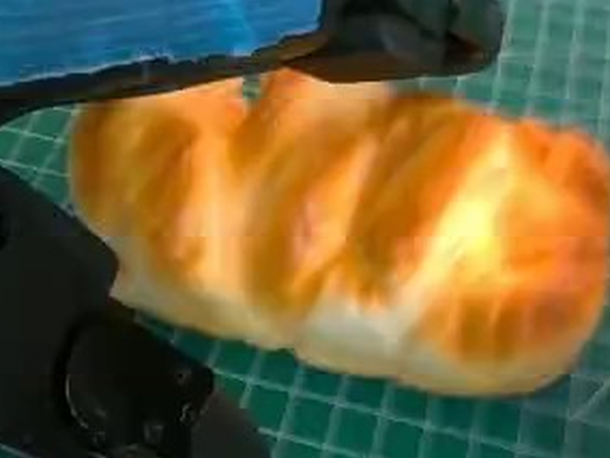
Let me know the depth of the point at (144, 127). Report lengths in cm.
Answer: That's 16.1 centimetres.
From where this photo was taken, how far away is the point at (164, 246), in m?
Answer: About 0.158 metres from the camera.
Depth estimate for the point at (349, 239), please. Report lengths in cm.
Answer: Estimated at 15.2 centimetres.
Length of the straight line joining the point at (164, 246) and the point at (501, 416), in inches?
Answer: I'd say 3.1 inches.
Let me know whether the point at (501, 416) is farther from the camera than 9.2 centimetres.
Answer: yes
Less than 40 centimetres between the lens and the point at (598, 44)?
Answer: yes
